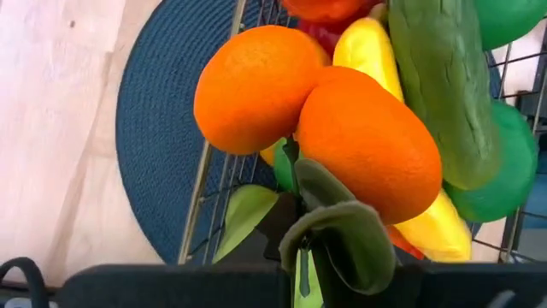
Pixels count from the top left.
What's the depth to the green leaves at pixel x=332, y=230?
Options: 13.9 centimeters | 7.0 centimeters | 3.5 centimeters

7.0 centimeters

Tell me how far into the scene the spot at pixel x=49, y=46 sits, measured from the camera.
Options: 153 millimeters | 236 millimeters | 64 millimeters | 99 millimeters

236 millimeters

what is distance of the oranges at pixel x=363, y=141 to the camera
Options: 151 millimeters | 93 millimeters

93 millimeters

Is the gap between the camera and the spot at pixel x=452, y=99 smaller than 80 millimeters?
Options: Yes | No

No

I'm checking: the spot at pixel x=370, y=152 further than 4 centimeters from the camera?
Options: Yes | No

Yes

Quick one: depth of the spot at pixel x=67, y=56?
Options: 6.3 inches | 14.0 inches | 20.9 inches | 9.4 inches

9.4 inches

